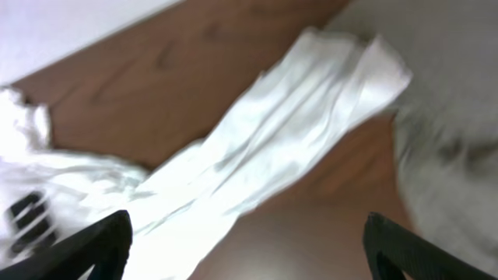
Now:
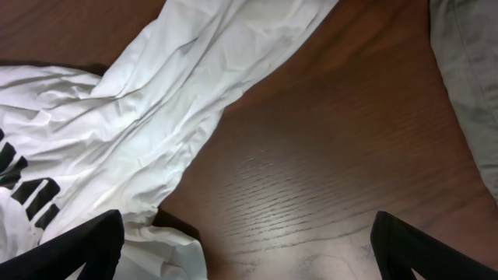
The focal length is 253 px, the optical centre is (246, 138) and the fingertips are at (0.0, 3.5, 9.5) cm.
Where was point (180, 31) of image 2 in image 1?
[216, 152]
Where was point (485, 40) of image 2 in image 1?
[432, 193]
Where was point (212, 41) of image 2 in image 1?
[240, 165]
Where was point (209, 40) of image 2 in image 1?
[237, 164]
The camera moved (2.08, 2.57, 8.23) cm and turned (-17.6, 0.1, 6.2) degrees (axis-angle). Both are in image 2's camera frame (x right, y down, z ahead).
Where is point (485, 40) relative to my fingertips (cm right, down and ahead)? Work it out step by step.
In image 1: (432, 193)
Lens distortion: small
Corrected for the turn = (432, 193) rotated by (17.6, -0.1, -6.2) degrees = (431, 94)
Disparity in x = 431 − 485 = -54 px
Pixels from centre = 431 − 246 = 185 px
Depth = (focal length × move right − pixels from centre × move ahead) / disparity = (253 × 2.08 − 185 × 8.23) / (-54) = (526.24 − 1522.55) / (-54) = -996.31 / (-54) = 18.5 cm
Right of the camera ≈ 17.6 cm
Down from the camera ≈ -7.3 cm
From the fingertips = (right, down, depth) − fingertips = (17.6, -7.3, 18.5) − (0.0, 3.5, 9.5) = (17.6, -10.8, 9.0) cm
Between the fingers? no
